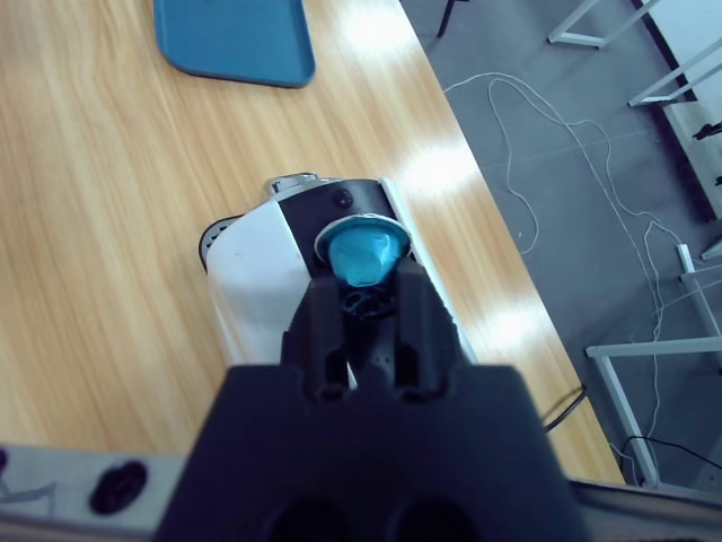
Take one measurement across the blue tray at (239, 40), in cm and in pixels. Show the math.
True span ≈ 17.2 cm
Edges: (157, 43), (310, 43)
Span in the image = 310 - 157 = 153 px
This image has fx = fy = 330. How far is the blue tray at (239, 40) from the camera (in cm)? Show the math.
Depth = focal length · true span / span in the image = 330 · 17.2 / 153 = 37.1 cm
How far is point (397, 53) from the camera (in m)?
0.493
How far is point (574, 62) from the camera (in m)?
2.415
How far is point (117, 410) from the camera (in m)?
0.259
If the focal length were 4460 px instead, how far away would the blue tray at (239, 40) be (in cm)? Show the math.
Depth = focal length · true span / span in the image = 4460 · 17.2 / 153 = 501.4 cm
